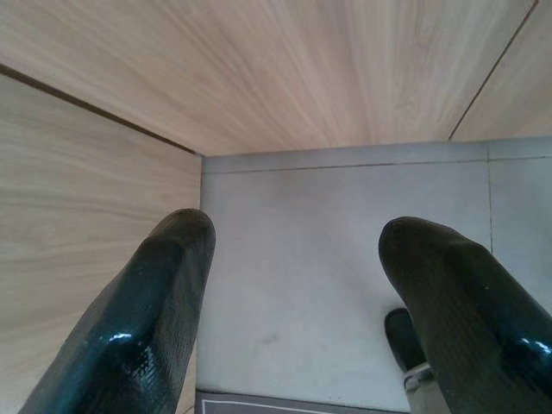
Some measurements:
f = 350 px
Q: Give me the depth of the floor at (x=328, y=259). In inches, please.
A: 26.8 inches
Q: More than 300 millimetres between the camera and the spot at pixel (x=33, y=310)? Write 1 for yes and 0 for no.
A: 1
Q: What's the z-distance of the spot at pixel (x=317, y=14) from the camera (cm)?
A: 25.6 centimetres
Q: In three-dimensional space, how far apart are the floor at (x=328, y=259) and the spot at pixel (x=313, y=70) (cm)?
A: 41.6 centimetres
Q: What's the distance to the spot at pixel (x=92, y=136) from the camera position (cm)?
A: 47.6 centimetres
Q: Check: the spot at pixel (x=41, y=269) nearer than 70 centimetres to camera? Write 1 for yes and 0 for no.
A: 1
